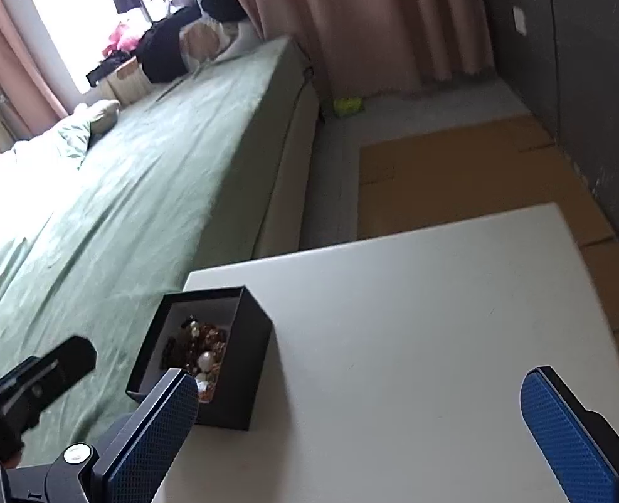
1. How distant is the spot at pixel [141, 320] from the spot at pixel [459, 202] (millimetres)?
Close to 881 mm.
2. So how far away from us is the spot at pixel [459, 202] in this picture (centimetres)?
Roughly 102.7 cm.
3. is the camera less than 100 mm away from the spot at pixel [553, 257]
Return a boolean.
false
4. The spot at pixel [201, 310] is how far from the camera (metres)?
It's roughly 0.378 m from the lens.
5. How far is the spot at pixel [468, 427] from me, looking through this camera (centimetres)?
Roughly 23.6 cm from the viewpoint.
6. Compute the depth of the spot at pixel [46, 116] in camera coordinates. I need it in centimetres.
It's roughly 172.8 cm from the lens.
